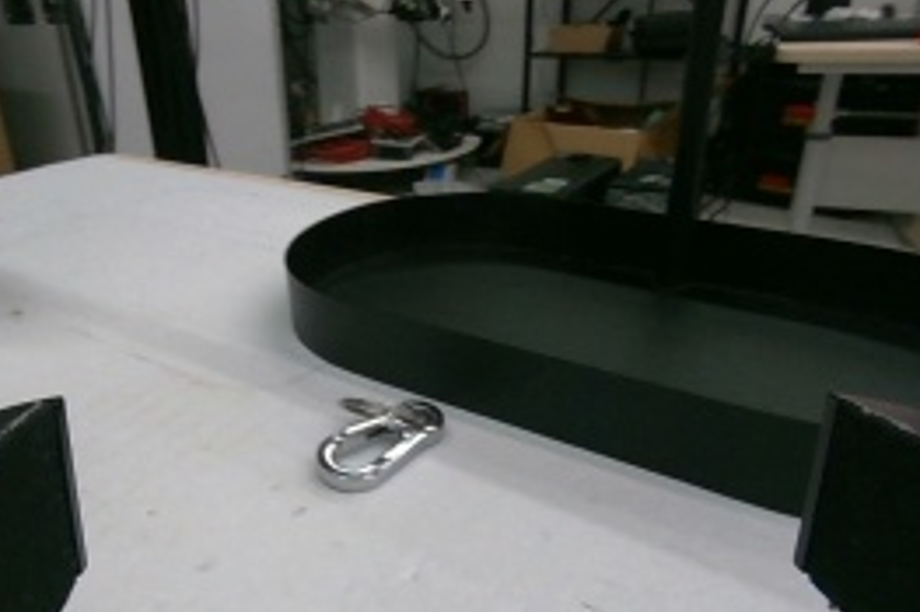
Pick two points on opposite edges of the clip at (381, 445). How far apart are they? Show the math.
Real span: about 3.3 cm
Edge pixels: (323, 445), (428, 445)
Span in pixels = 428 - 323 = 105 px
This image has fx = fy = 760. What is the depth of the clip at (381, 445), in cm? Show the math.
Distance from the camera = focal length * real span / span in pixels = 760 * 3.3 / 105 = 23.9 cm
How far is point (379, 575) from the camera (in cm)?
19.7
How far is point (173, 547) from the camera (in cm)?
21.2
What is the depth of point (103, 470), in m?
0.248
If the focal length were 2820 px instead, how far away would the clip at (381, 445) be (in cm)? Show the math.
Distance from the camera = focal length * real span / span in pixels = 2820 * 3.3 / 105 = 88.6 cm
